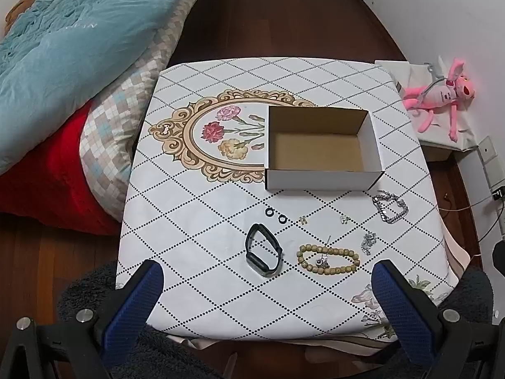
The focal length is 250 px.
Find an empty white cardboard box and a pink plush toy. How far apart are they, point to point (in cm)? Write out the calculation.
Empty white cardboard box: at (322, 151), depth ~ 44.1 cm
Pink plush toy: at (444, 97), depth ~ 74.3 cm
Difference in the image plane ~ 63.9 cm
Depth difference = 74.3 - 44.1 = 30.2 cm
Total distance = sqrt(difference in the image plane**2 + depth difference**2) = sqrt(63.9**2 + 30.2**2) = 70.7 cm
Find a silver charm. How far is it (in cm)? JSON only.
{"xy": [367, 242], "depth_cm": 37.5}
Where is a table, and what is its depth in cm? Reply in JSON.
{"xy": [223, 279], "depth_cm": 35.5}
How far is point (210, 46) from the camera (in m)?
1.232
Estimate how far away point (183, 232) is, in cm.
38.4
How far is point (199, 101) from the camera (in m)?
0.493
